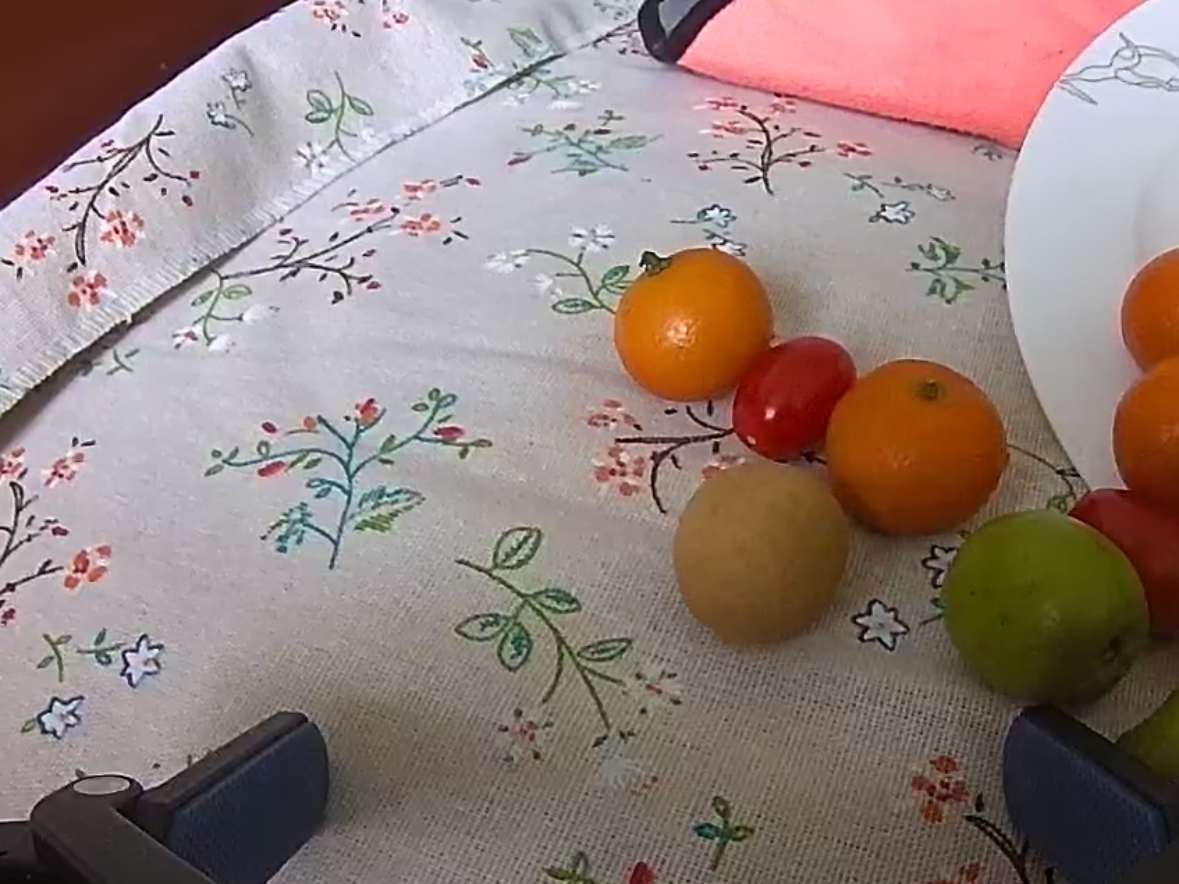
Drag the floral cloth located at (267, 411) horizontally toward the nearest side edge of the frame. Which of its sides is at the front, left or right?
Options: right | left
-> left
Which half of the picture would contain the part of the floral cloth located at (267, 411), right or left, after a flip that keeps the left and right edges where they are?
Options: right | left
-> left
